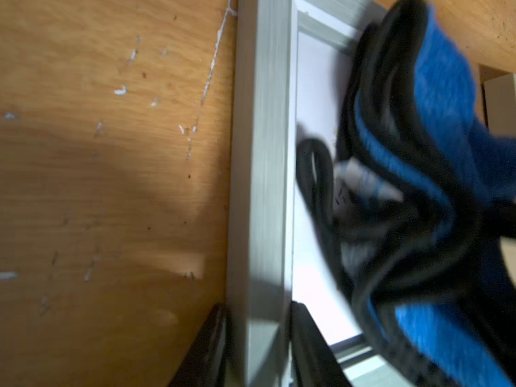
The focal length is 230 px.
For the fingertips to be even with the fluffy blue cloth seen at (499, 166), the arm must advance 34 mm.
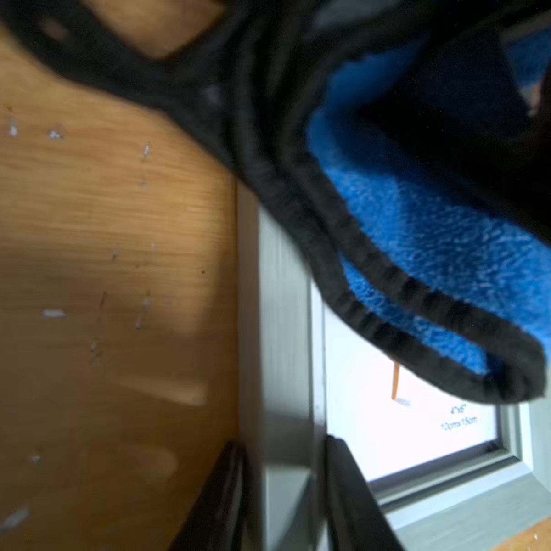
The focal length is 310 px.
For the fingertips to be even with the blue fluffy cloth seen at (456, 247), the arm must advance 19 mm.
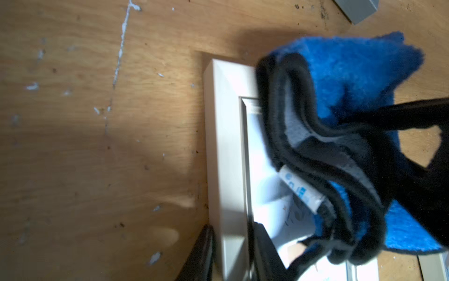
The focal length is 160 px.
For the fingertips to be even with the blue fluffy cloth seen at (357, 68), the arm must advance 34 mm.
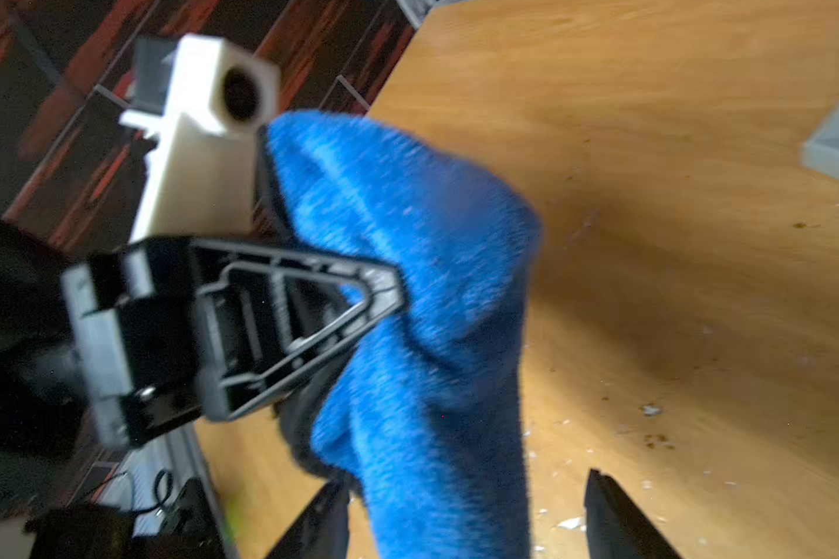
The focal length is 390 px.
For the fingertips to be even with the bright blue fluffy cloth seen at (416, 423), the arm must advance 23 mm.
